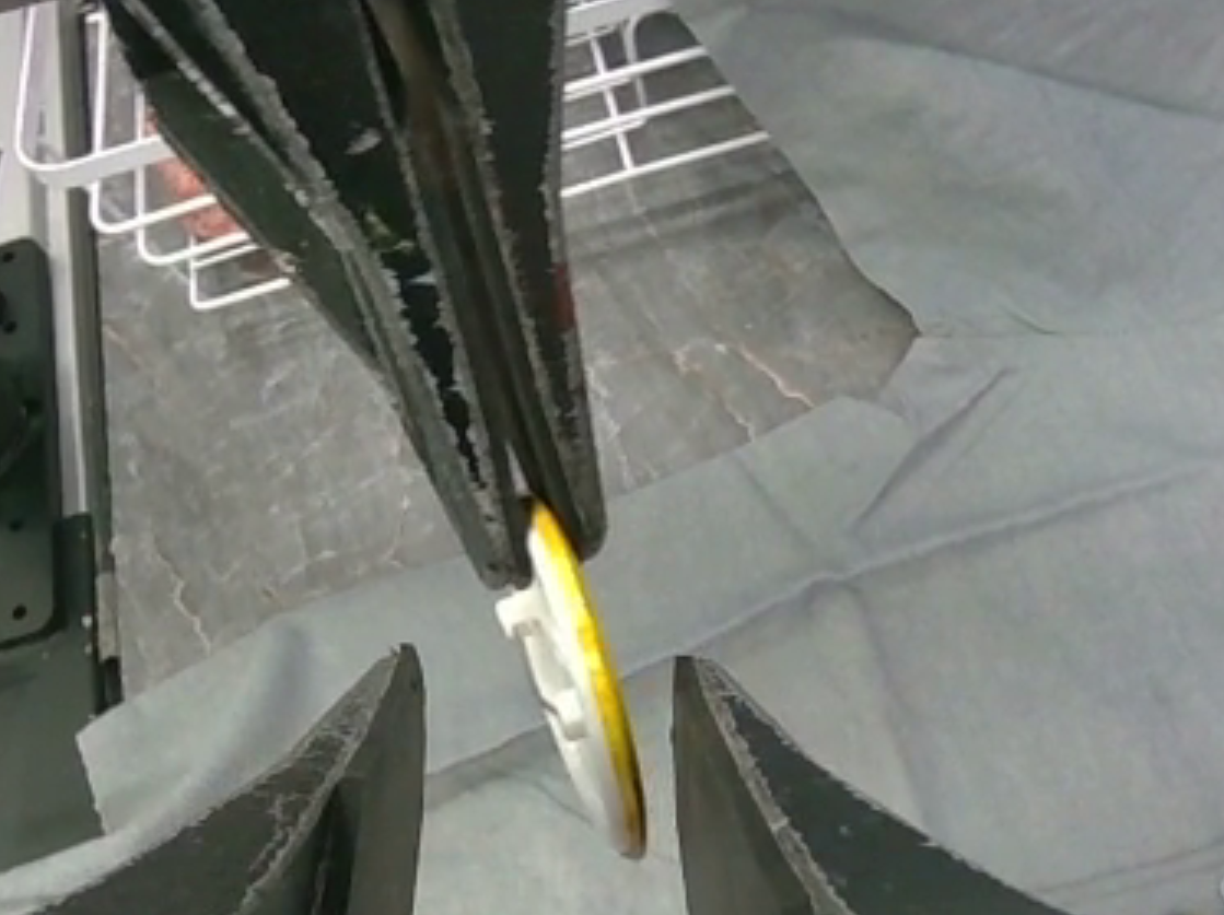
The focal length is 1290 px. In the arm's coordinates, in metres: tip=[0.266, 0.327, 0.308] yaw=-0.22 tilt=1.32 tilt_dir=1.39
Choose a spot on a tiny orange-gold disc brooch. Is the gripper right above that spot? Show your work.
Tiny orange-gold disc brooch: at (579, 677)
Spot straight below the gripper: (548, 693)
Offset right in the image: about 0.006 m
Offset up in the image: about -0.003 m
Image right, in the arm's axes = (cos(yaw), sin(yaw)) = (cos(-0.22), sin(-0.22)) = (0.976, -0.218)
Image up, in the arm's axes = (-sin(yaw), cos(yaw)) = (0.218, 0.976)
Move = offset right * image right + offset up * image up = 0.006 * (0.976, -0.218) + (-0.003) * (0.218, 0.976) = (0.005, -0.004) m
Goal = tip + move = (0.266, 0.327) + (0.005, -0.004) = (0.271, 0.323) m
Length of the move = sqrt(0.005^2 + (-0.004)^2) = 0.006 m
Lined up (within 0.02 m)? 0.006 < 0.02, so yes
